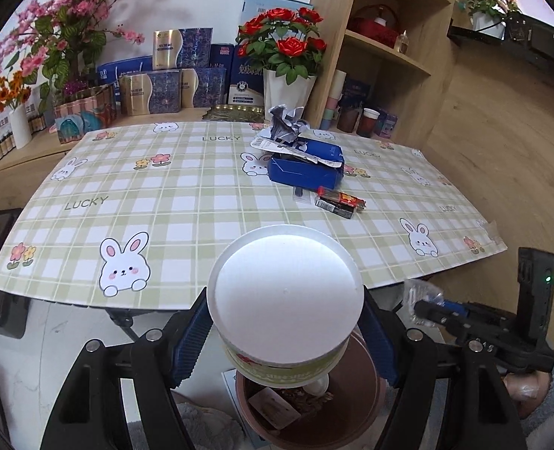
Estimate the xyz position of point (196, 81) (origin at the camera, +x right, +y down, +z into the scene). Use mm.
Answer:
(-304, -533, 702)

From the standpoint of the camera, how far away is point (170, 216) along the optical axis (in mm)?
310

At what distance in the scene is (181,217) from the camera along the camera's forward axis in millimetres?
311

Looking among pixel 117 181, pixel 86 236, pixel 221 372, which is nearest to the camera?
pixel 86 236

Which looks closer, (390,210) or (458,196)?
(390,210)

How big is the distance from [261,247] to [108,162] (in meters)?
0.475

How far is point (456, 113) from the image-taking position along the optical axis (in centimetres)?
63.2

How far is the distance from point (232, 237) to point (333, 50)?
0.645 meters

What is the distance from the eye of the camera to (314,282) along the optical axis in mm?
100

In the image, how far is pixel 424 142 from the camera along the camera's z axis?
82.0 cm

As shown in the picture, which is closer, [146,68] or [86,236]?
[86,236]

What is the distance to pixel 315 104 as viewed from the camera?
697 millimetres

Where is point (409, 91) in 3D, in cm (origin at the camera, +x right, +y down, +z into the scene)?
(55.4, -56.6, 73.7)

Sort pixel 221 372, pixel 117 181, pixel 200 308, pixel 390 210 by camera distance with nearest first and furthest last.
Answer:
1. pixel 200 308
2. pixel 117 181
3. pixel 390 210
4. pixel 221 372

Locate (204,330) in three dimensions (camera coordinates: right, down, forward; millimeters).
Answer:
(-34, 48, 94)

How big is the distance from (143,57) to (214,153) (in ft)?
2.223

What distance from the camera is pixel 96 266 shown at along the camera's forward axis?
0.223m

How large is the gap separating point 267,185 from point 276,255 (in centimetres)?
30.7

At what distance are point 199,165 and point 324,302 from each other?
39.5 centimetres

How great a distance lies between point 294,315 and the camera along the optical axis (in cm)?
9.1

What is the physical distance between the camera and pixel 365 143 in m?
0.690

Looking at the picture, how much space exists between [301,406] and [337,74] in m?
0.956

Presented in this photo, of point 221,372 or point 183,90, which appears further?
point 183,90
